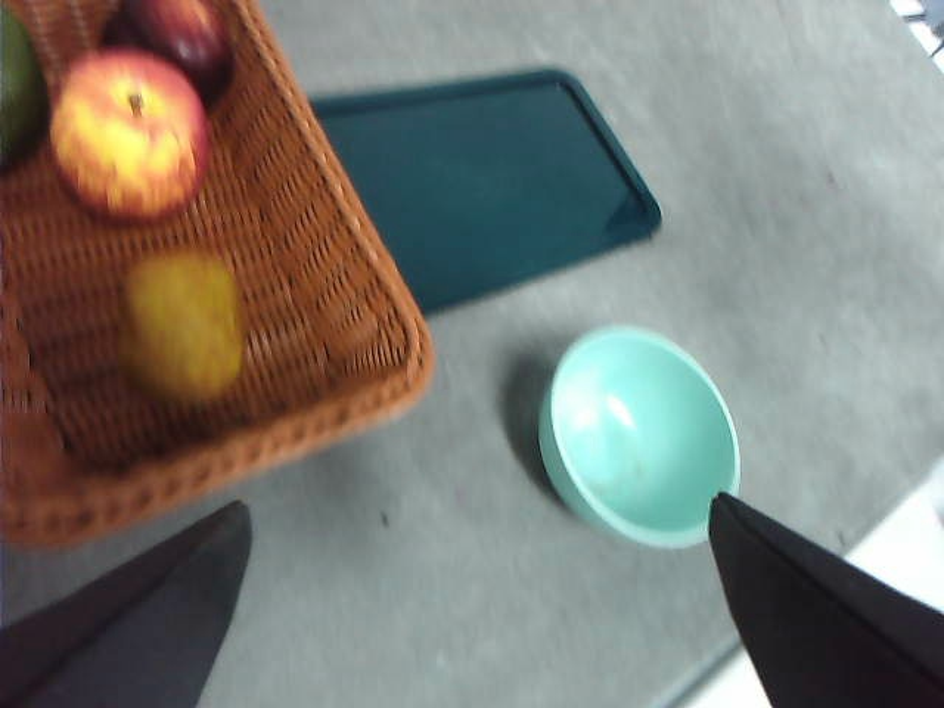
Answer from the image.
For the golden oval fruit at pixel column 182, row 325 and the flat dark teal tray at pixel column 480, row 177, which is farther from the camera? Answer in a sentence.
Of the golden oval fruit at pixel column 182, row 325 and the flat dark teal tray at pixel column 480, row 177, the camera is farther from the flat dark teal tray.
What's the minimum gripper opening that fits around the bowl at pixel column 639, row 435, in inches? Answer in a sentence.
The bowl at pixel column 639, row 435 is approximately 4.9 in in width.
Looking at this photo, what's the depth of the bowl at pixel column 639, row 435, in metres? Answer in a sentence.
The camera sees the bowl at pixel column 639, row 435 at a depth of 0.431 m.
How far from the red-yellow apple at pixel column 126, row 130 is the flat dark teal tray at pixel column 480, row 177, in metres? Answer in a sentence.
Going straight from the flat dark teal tray at pixel column 480, row 177 to the red-yellow apple at pixel column 126, row 130 covers 0.234 m.
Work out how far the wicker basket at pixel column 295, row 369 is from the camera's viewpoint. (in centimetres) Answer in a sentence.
The estimated depth of the wicker basket at pixel column 295, row 369 from the camera is 35.5 cm.
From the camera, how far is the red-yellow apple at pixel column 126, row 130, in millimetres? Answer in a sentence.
The distance from the camera to the red-yellow apple at pixel column 126, row 130 is 299 mm.
